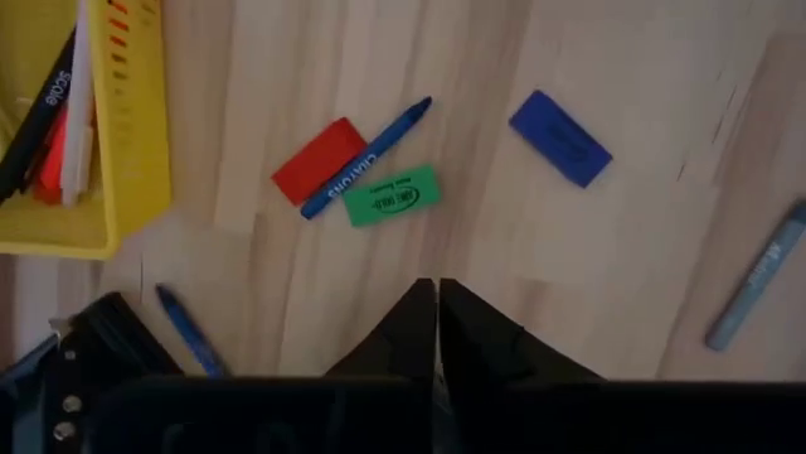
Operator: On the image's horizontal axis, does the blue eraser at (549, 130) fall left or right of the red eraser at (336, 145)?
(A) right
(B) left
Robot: (A)
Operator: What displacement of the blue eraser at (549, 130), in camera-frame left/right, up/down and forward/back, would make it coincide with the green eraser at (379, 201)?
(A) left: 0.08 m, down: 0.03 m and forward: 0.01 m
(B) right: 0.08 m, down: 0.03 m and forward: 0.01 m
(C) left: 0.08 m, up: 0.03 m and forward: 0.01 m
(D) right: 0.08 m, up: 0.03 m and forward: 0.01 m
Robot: (A)
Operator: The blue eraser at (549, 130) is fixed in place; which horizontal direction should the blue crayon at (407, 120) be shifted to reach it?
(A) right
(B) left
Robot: (A)
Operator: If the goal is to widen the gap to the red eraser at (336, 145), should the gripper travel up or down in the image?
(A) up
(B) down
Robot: (B)
